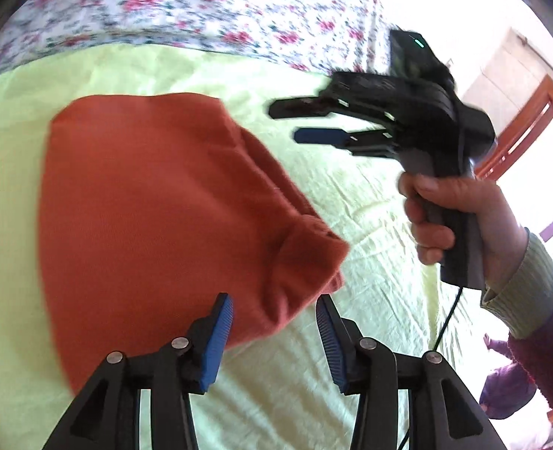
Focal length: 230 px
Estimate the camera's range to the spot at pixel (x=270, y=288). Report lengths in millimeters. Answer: Estimated at 155 mm.
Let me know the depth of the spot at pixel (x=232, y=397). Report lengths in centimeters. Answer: It's 12.5 cm away.
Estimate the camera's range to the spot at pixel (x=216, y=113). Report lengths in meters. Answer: The depth is 0.244 m.
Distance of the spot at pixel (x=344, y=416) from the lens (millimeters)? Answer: It's about 135 mm away.
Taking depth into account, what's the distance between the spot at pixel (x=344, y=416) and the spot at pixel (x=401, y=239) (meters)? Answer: Somewhere around 0.231 m.
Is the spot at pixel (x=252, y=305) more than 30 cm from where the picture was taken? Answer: no
